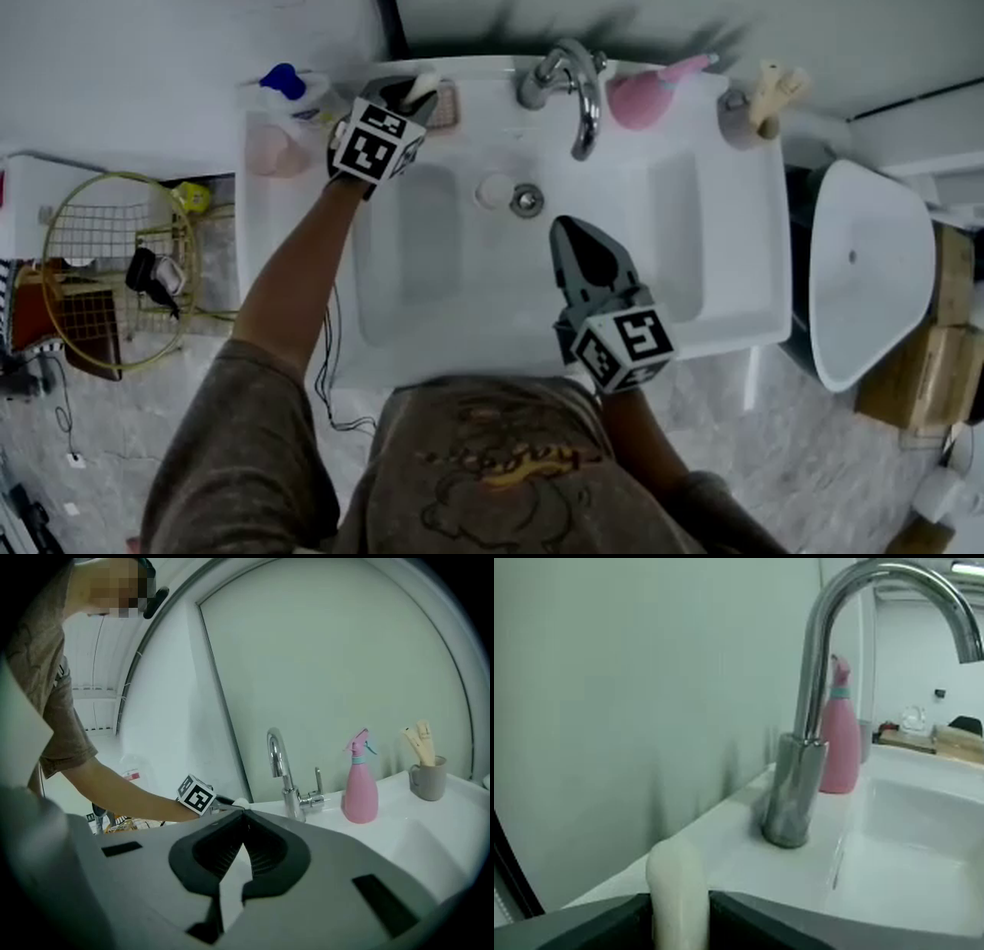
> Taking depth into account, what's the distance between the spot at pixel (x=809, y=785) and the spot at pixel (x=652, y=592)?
319 millimeters.
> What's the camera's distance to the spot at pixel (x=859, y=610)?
1251 millimeters.
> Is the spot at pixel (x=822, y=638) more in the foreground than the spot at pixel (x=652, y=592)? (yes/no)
Yes.
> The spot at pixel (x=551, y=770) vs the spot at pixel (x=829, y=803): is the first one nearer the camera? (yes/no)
Yes.
